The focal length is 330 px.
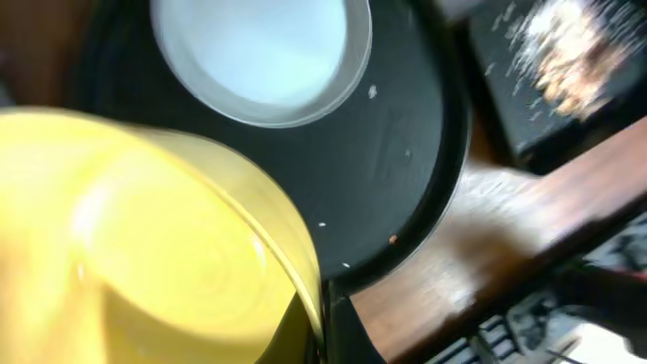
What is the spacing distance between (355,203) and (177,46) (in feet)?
0.708

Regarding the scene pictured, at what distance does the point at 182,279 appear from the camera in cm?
13.9

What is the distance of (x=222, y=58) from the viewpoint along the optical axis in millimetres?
295

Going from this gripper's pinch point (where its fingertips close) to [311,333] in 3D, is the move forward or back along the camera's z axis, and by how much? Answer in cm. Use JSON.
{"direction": "back", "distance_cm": 2.8}

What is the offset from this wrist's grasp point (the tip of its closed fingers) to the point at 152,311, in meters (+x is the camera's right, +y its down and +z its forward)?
(-0.073, 0.022, 0.045)

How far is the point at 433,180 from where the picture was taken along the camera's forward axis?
1.142 ft

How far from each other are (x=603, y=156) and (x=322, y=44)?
365 millimetres

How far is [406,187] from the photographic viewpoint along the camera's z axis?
0.343m

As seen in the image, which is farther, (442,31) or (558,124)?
(558,124)

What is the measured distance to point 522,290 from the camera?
1.207 feet

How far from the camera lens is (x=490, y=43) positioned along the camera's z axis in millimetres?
353

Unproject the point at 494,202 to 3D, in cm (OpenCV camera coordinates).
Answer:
(19.2, 2.3, 36.8)

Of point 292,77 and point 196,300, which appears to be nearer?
point 196,300

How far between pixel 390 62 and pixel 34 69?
314 mm

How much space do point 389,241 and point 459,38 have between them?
0.213 m

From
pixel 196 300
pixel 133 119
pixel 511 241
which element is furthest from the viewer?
pixel 511 241

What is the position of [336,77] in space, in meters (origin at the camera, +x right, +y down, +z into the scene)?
(0.011, -0.101, 0.314)

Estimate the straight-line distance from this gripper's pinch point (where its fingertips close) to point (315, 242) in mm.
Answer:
232

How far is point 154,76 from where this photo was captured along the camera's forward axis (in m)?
0.286

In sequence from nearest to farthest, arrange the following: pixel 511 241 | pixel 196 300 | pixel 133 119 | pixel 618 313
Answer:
pixel 196 300 → pixel 133 119 → pixel 618 313 → pixel 511 241

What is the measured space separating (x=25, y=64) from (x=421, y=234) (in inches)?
15.04

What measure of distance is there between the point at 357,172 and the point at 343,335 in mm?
272

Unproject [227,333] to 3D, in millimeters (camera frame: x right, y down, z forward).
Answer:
(-41, 64, 140)

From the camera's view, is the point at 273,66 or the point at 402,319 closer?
the point at 273,66

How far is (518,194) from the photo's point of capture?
374 millimetres

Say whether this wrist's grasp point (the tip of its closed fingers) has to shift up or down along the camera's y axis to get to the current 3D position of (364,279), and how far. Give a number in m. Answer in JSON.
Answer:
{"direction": "down", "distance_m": 0.063}

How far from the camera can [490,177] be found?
1.196ft
